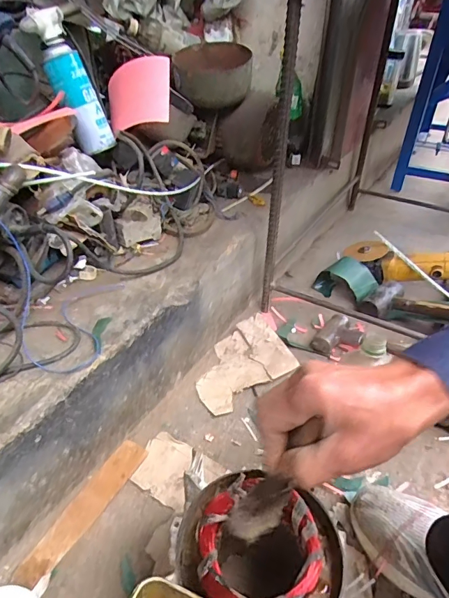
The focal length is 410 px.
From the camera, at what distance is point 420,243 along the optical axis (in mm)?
1162

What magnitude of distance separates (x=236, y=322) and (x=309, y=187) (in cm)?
47.4

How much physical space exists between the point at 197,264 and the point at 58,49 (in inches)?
17.34

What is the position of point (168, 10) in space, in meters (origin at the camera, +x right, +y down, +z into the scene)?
(-0.142, -0.729, 1.039)

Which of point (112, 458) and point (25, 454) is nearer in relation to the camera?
point (25, 454)

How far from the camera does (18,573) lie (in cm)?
49.4

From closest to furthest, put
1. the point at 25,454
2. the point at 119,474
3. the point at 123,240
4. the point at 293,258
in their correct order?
1. the point at 25,454
2. the point at 119,474
3. the point at 123,240
4. the point at 293,258

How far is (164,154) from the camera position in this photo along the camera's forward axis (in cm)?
83.2

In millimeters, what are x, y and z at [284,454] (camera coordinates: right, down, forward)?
(45, 116, 308)

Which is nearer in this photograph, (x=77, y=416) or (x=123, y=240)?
(x=77, y=416)

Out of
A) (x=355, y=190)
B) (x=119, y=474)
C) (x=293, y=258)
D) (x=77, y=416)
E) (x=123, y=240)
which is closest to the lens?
(x=77, y=416)

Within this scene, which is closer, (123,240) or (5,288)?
(5,288)

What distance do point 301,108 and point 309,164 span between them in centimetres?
15.1

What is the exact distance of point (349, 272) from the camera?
92.0 cm

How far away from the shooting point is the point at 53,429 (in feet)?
1.652

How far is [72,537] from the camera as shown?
0.529 metres

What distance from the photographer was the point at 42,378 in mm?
510

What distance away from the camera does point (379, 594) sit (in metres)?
0.489

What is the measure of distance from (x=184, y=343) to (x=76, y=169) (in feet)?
1.113

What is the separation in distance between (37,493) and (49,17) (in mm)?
754

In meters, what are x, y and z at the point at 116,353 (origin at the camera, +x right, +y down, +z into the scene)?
(-0.148, 0.074, 0.559)

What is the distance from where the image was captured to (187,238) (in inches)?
30.80

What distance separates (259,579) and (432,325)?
58.0 centimetres
